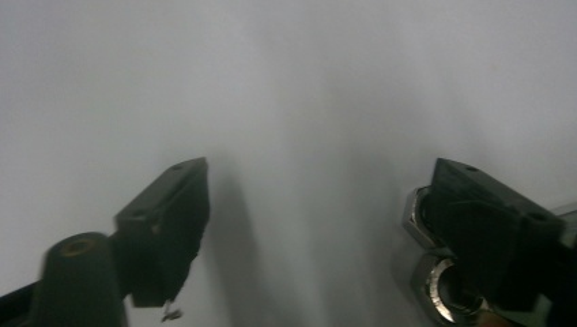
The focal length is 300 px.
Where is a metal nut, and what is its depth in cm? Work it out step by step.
Position in the image: (414, 222)
Edges: (412, 191), (426, 248)
Size in pixels = √((426 - 412)² + (248 - 191)²) = 59 px
True size ≈ 2.1 cm
Depth = focal length × true size / size in pixels = 300 × 2.1 / 59 = 10.7 cm
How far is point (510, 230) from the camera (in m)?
0.062
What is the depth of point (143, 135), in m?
0.122
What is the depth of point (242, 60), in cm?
12.9
